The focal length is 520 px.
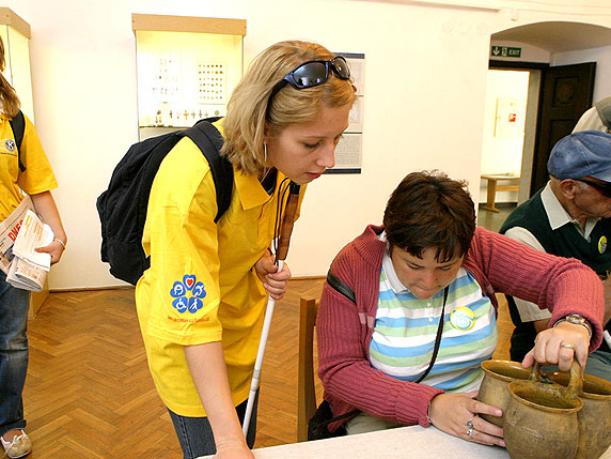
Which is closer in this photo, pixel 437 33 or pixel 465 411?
pixel 465 411

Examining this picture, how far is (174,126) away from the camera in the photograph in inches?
187

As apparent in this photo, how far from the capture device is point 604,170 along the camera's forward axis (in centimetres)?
164

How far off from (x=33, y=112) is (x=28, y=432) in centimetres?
286

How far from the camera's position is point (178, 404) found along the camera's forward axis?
1177mm

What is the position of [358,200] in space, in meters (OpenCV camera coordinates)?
(0.55, -0.30, 5.50)

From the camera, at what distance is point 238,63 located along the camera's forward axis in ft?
15.5

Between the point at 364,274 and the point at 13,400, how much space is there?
71.0 inches

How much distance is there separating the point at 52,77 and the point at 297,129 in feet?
13.5

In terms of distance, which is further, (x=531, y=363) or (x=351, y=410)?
(x=351, y=410)

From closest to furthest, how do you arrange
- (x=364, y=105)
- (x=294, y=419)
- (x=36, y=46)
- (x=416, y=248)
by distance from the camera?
(x=416, y=248) < (x=294, y=419) < (x=36, y=46) < (x=364, y=105)

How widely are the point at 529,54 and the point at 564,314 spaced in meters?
7.01

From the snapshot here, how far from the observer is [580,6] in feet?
19.7

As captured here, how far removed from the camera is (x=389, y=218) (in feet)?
4.48

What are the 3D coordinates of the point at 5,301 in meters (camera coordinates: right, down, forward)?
(-1.22, 0.29, 2.07)

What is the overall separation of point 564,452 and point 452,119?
17.1ft

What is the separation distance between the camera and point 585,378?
1097 millimetres

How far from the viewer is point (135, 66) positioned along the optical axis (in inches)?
179

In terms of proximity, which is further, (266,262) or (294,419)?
(294,419)

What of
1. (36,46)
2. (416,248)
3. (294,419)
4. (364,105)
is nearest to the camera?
(416,248)

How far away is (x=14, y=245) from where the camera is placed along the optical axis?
1902 mm

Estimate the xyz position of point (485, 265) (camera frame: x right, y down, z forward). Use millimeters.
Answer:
(518, 105, 1539)

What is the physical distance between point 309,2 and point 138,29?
1682 mm
